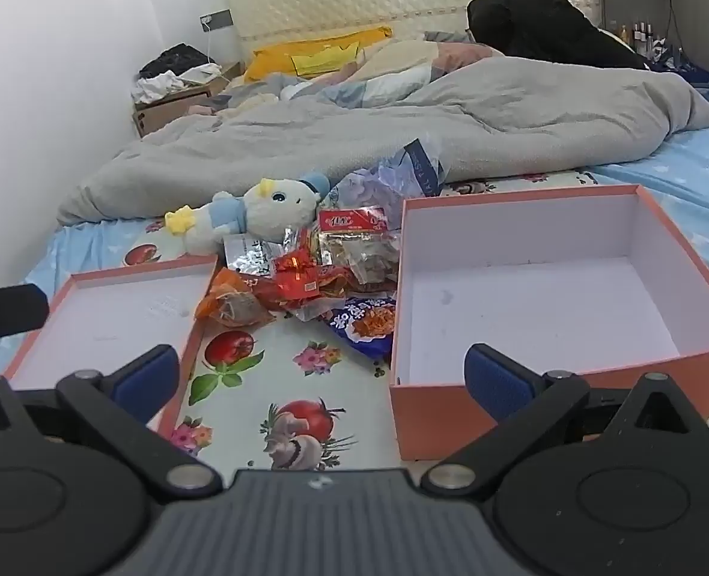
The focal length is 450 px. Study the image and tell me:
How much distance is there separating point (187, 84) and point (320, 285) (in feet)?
5.56

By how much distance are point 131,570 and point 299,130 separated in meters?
1.01

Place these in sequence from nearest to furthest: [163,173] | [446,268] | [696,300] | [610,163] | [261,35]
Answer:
[696,300]
[446,268]
[610,163]
[163,173]
[261,35]

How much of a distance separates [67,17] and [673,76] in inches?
82.14

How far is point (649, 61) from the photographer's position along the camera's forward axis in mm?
1554

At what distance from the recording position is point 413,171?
0.66 meters

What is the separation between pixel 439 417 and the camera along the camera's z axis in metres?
0.36

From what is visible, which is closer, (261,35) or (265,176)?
(265,176)

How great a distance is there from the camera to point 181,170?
33.97 inches

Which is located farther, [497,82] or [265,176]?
[497,82]

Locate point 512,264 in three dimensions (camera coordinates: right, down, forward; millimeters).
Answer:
(225, -30, 610)

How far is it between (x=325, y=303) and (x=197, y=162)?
53.5 centimetres

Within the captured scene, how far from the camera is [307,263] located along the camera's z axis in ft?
1.97

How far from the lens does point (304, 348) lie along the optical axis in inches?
21.86

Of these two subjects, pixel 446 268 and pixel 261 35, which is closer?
pixel 446 268

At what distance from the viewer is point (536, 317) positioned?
531 mm

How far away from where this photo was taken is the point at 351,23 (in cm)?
180.0

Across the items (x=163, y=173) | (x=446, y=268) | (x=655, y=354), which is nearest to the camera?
(x=655, y=354)

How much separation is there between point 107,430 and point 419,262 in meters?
0.58

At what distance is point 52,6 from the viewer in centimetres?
118.0

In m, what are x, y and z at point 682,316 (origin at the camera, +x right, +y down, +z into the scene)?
(0.386, 0.045, 0.421)

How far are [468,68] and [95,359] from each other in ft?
3.30

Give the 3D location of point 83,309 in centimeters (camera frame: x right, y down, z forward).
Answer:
(-46.7, 4.8, 67.3)
